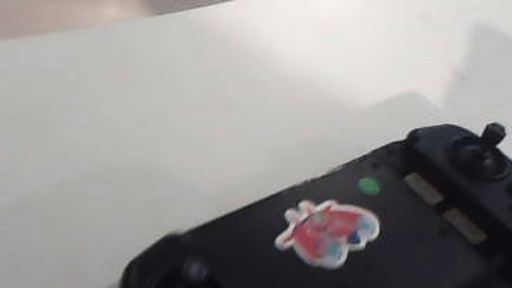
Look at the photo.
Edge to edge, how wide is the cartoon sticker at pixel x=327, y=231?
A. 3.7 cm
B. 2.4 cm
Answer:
A
